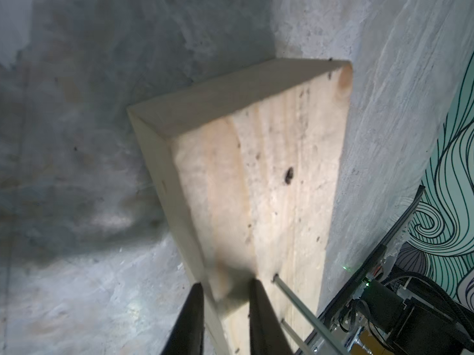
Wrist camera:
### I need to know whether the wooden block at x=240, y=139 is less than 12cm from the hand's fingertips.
yes

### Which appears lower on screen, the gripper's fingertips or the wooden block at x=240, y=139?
the gripper's fingertips

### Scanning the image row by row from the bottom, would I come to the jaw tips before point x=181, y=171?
yes

